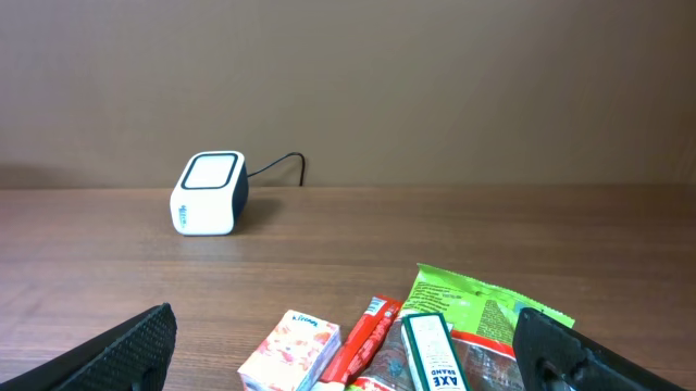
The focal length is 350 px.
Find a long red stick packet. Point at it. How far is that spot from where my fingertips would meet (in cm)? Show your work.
Where the fingertips would meet: at (343, 323), depth ~ 9.5 cm
Long red stick packet: at (353, 356), depth ~ 28.0 cm
Forward = object depth - fingertip depth = 28.0 - 9.5 = 18.5 cm
Right of the fingertips ~ 0.8 cm
Down from the fingertips ~ 9.5 cm
Distance = sqrt(forward**2 + right**2 + down**2) = sqrt(18.5**2 + 0.8**2 + 9.5**2) = 20.8 cm
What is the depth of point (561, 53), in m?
0.52
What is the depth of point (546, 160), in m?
0.59
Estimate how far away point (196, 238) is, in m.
0.50
